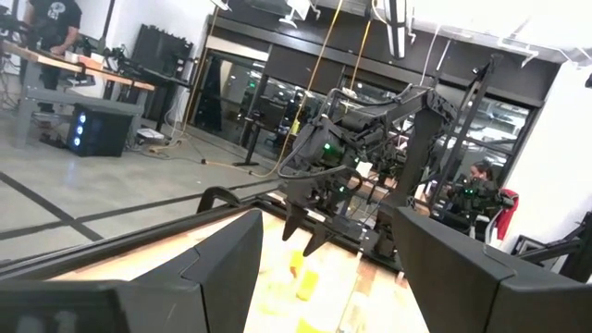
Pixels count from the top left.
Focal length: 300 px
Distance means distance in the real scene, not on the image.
distance from the spot at [358, 21] to the spot at [515, 181]: 2.9 m.
farther from viewpoint the spot at [355, 169] vs the spot at [445, 57]: The spot at [445, 57].
direct distance the spot at [11, 244]–the spot at [355, 169]: 1.7 m.
nearest pick (the spot at [358, 21], the spot at [30, 196]): The spot at [30, 196].
the spot at [11, 244] camera distance: 1.4 m.
the spot at [515, 181] depth (from camera): 3.6 m.
